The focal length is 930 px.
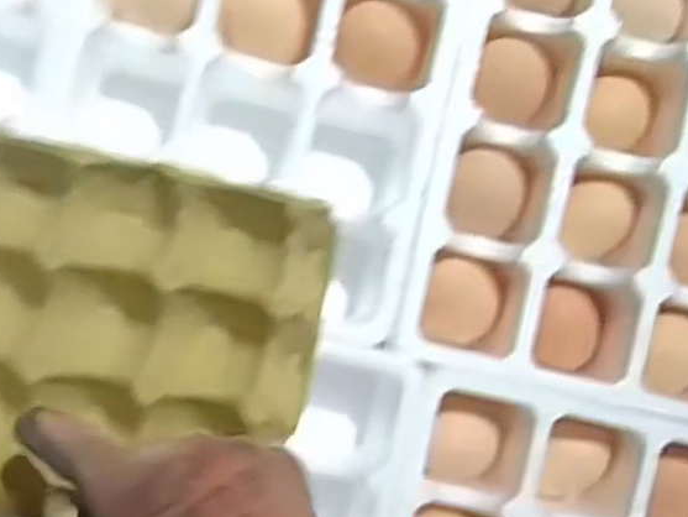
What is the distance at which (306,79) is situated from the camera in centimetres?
46.4

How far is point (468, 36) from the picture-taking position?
1.547ft

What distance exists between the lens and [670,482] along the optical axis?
0.525m

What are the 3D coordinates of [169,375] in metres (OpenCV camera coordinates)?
(-0.077, 0.051, 0.402)

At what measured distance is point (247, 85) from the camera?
1.531ft

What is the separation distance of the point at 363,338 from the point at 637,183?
0.169 meters

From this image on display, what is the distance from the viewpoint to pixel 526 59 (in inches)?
19.84

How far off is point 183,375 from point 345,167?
178mm

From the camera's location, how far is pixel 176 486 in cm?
28.5

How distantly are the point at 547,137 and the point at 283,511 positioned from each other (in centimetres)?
25.3

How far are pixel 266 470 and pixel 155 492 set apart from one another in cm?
4.2

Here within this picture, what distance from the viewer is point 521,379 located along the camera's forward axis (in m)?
0.462

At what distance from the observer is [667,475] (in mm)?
528

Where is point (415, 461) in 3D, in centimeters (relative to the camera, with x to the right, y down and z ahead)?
(3.5, 10.0, 45.2)

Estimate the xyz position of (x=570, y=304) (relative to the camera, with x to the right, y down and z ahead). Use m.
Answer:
(0.121, 0.026, 0.511)

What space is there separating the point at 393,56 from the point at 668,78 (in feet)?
0.459

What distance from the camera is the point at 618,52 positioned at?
0.500 m
